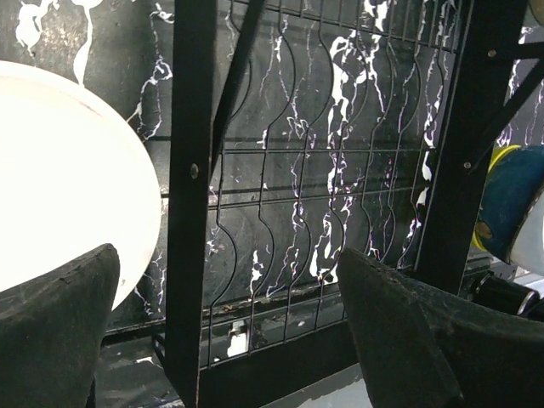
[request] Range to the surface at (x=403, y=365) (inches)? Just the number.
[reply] 3.8
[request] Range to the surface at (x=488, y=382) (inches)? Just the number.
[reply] 2.6
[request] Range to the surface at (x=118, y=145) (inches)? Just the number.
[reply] 5.7
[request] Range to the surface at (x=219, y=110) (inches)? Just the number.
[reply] 6.8
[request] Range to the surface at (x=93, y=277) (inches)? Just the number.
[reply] 4.5
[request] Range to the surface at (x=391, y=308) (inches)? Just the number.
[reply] 4.0
